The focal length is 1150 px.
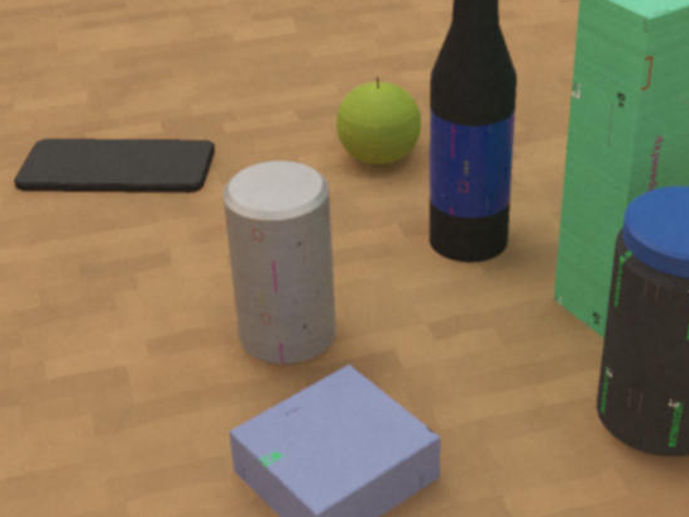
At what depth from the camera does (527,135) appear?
0.996 m

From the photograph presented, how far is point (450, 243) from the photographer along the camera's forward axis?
84.3 centimetres

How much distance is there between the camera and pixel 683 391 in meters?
0.645

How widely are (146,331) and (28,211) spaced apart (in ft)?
0.636

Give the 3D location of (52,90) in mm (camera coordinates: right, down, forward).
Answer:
(-277, -159, 1095)

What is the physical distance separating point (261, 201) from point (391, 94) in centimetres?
26.6

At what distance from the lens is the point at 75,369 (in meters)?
0.767

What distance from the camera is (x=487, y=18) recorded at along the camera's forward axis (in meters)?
0.751

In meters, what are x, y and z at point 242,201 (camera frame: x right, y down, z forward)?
(-0.062, -0.035, 0.701)

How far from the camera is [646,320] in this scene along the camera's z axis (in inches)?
24.71

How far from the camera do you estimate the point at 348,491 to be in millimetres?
626

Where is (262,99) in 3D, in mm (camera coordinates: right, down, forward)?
(-76, -148, 1067)

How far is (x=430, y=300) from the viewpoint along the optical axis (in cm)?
81.4

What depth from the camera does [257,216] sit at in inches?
27.26

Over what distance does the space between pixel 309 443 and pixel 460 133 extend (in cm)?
25.1
